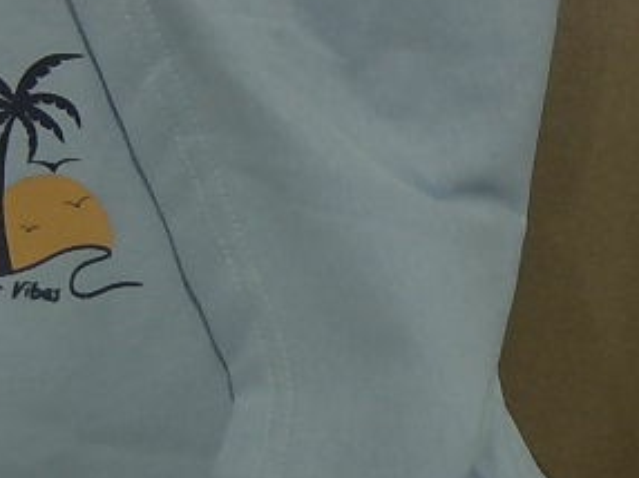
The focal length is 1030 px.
measured depth of point <83, 25>:
290 millimetres
point <12, 470> depth (from camera):
280 millimetres
point <184, 103> camera depth:
280 millimetres
3D distance between point <597, 99> and point <637, 376>:
76 millimetres
point <345, 101> z distance from camera:
279 millimetres
